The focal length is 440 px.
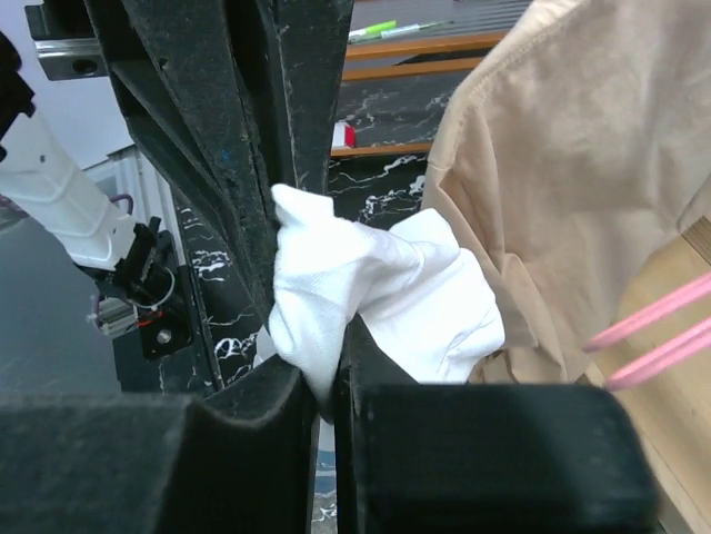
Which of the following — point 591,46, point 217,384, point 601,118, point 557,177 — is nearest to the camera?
point 591,46

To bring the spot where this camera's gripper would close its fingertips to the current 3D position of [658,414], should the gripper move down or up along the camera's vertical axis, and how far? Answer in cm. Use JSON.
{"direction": "down", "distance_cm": 13.4}

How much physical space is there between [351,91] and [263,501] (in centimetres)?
76.2

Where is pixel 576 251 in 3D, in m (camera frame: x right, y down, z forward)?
(0.216, -0.019, 0.426)

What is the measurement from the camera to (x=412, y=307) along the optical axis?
0.500 ft

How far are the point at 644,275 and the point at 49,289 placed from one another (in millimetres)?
834

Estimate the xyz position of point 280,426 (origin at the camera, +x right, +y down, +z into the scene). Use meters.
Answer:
(-0.011, 0.022, 0.063)

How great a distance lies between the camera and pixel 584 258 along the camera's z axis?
425 mm

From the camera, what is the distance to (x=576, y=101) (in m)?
0.27

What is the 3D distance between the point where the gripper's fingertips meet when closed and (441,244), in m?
0.05

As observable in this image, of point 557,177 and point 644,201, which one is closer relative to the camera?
point 557,177

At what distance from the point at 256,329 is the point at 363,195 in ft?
0.81

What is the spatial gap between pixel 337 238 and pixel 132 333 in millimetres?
595

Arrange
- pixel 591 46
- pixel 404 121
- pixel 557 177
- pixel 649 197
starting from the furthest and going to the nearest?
pixel 404 121 > pixel 649 197 > pixel 557 177 > pixel 591 46

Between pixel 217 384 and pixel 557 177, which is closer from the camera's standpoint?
pixel 557 177

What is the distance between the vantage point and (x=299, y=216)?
9.9 centimetres

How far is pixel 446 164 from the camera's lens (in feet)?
0.71

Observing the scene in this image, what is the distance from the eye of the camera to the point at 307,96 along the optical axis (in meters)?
0.09

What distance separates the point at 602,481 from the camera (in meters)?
0.03

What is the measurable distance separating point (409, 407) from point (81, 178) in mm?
472

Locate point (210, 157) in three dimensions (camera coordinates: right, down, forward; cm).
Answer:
(-3.0, -2.3, 9.0)

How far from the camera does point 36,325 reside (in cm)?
64.1

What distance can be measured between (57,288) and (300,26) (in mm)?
738

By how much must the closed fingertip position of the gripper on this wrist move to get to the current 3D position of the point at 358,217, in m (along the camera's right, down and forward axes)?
(0.011, -0.094, 0.483)

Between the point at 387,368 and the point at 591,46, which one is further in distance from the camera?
the point at 591,46

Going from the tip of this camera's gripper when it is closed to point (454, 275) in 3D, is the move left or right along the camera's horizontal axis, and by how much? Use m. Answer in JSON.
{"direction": "right", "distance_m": 0.045}

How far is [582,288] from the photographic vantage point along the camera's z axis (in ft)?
1.42
